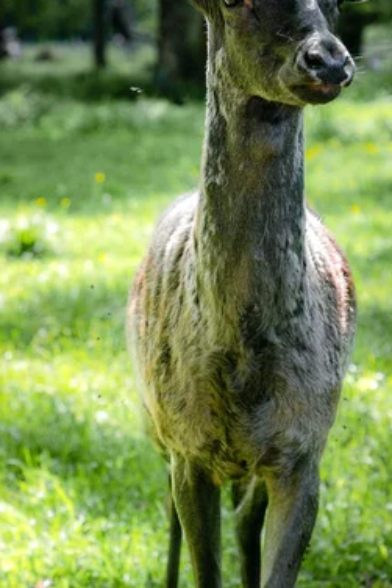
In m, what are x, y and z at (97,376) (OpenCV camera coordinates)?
(-0.56, 0.47, 6.04)

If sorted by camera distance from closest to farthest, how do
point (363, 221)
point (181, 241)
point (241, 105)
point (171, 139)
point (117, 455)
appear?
point (241, 105) < point (181, 241) < point (117, 455) < point (363, 221) < point (171, 139)

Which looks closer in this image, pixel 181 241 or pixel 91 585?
pixel 181 241

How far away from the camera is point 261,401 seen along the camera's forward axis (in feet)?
9.75

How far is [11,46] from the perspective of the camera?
50.1 m

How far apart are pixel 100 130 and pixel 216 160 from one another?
15.2m

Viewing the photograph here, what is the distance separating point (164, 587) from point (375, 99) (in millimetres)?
17650

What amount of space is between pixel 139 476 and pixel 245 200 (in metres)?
2.40

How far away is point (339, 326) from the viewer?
11.0 feet

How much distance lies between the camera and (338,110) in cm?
1811

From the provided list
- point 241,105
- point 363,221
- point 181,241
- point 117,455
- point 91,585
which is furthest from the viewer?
point 363,221

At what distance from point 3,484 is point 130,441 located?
700 millimetres

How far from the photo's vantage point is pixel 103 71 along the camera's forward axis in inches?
1245

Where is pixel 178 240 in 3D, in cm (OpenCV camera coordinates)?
(-6, -18, 349)

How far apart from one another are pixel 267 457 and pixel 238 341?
0.34 meters

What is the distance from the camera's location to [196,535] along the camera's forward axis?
128 inches

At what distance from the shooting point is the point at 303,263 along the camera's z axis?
10.2ft

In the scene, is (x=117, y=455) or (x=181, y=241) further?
(x=117, y=455)

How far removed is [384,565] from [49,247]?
5.19m

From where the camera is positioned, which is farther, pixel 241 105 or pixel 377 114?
pixel 377 114

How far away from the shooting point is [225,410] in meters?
3.00

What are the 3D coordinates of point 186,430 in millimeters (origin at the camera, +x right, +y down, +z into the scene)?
(-27, 400, 3103)

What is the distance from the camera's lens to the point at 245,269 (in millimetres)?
2979
